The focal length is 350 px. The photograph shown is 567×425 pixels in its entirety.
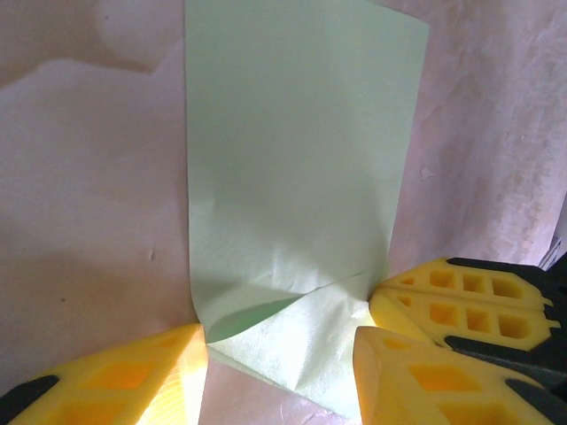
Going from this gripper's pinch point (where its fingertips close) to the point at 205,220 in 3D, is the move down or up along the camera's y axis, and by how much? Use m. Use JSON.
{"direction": "up", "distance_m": 0.033}

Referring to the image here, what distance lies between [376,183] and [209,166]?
0.08 meters

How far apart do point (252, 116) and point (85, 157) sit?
0.135ft

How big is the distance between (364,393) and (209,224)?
2.23 inches

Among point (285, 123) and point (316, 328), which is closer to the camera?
point (285, 123)

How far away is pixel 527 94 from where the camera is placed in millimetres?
242

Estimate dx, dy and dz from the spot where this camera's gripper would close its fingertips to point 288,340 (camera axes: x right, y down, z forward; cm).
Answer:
(0.3, 1.1, 3.3)

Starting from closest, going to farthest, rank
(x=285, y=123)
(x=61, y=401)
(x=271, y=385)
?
(x=61, y=401) → (x=285, y=123) → (x=271, y=385)

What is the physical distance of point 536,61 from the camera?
234 millimetres

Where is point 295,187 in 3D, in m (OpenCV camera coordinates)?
(0.005, -0.009, 0.107)

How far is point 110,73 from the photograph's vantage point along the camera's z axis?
2.56 inches

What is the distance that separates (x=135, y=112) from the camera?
70mm

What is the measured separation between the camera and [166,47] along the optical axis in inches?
2.77

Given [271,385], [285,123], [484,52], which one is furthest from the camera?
[484,52]

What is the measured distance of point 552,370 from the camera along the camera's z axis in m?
0.11

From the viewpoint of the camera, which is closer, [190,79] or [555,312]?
[190,79]

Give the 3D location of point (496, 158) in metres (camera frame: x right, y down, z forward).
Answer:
(0.147, -0.039, 0.233)

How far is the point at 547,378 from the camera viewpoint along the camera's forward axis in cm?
11.2

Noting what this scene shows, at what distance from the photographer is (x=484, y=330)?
0.13 m

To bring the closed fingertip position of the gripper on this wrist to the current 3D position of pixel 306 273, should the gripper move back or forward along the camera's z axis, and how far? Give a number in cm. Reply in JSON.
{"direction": "forward", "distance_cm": 3.0}

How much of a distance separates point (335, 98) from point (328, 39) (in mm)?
17

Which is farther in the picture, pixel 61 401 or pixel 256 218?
pixel 256 218

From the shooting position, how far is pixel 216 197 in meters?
0.09

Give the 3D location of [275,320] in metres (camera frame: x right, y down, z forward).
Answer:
(-0.001, 0.036, 0.119)

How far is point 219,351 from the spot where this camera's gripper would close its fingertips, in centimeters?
2.2

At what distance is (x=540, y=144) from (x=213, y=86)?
0.34m

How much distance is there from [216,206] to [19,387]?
0.05 meters
